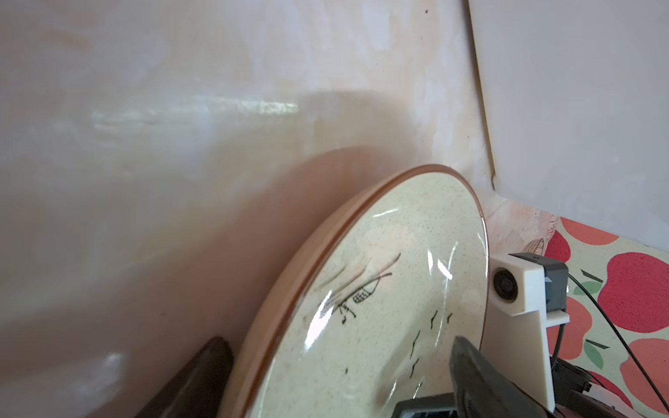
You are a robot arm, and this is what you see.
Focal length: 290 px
Find the depth of the cream plate seen at (x=357, y=336). Measure in millimeters. 147 millimeters
Where along the depth axis is the plastic bin seen at (x=606, y=64), counting from the camera? Measure in millimeters. 126 millimeters
Need depth of the surface at (x=407, y=128) from the camera. Measure in millimeters. 144 millimeters
Estimate the distance between the camera and the surface at (x=4, y=374). Measure in millimeters. 65 millimeters
Quick one: how much further out is the surface at (x=541, y=140) than the surface at (x=572, y=26)? Measure in millimeters. 63 millimeters
How distant is the cream plate seen at (x=357, y=336) from the plastic bin seen at (x=606, y=64)? Measure in millimeters. 165 millimeters
Compared to the surface at (x=286, y=360), how much farther from the lens is the surface at (x=529, y=40)? Measure in millimeters. 28 millimeters
What's the distance from my viewpoint to the surface at (x=17, y=345)? Measure in millimeters. 64 millimeters
